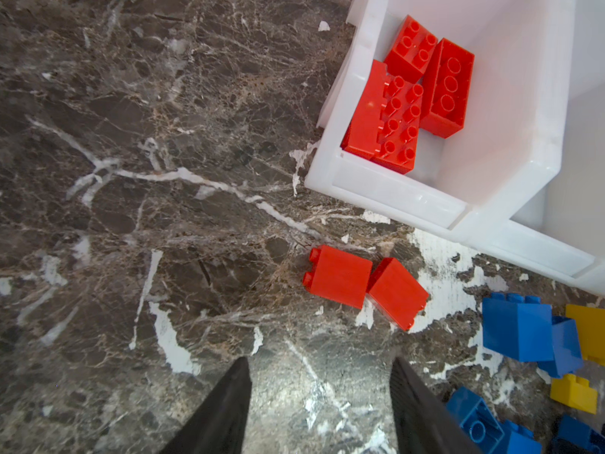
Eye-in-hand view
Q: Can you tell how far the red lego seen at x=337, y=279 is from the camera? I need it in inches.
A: ~6.8 in
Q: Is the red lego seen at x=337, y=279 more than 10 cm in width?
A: no
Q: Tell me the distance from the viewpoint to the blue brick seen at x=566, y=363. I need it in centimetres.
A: ~21.6 cm
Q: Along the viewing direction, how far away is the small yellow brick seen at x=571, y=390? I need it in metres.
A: ~0.216 m
